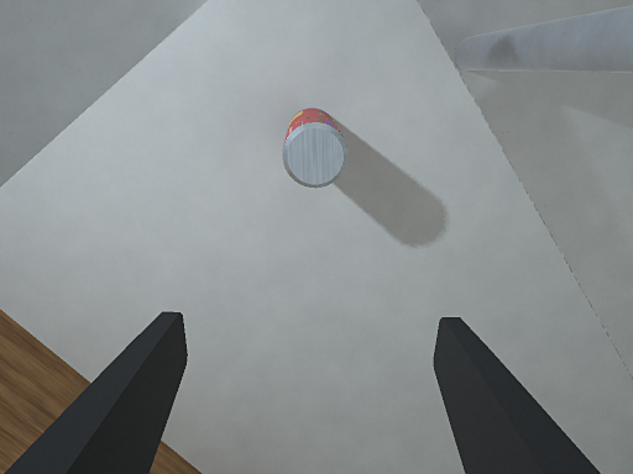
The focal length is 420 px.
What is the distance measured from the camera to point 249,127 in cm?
45.3

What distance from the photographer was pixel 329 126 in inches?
12.87

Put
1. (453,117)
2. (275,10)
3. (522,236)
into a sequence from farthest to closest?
(522,236) → (453,117) → (275,10)

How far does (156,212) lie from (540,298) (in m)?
0.493

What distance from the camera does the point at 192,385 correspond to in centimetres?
58.1

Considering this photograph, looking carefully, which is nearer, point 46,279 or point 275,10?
point 275,10

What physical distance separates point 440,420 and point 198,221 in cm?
45.1

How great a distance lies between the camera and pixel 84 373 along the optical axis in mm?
567

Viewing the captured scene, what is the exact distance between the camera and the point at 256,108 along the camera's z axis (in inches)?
17.52

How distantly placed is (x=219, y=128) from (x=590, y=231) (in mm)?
1423

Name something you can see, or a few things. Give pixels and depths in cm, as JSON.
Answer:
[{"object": "can", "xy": [314, 149], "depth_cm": 33.0}]

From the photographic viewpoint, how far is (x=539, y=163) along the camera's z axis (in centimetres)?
132.9

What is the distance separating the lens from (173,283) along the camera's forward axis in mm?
520

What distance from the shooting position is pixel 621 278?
1495mm

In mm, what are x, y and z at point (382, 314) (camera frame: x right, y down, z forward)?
(86, 101, 546)

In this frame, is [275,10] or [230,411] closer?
[275,10]

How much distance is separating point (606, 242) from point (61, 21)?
1.825m

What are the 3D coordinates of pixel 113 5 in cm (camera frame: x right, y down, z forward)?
(-55.0, -62.7, 113.0)
